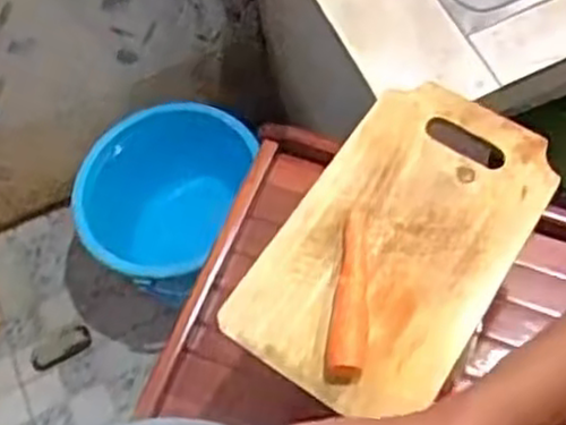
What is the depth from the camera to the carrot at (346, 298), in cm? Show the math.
Edges: (361, 211), (336, 384)
Physical size across the view ≈ 13.9 cm
Size in the image = √((361 - 336)² + (384 - 211)²) = 175 px
Focal length ≈ 820 px
Distance from the camera = focal length · physical size / size in the image = 820 · 13.9 / 175 = 65.1 cm
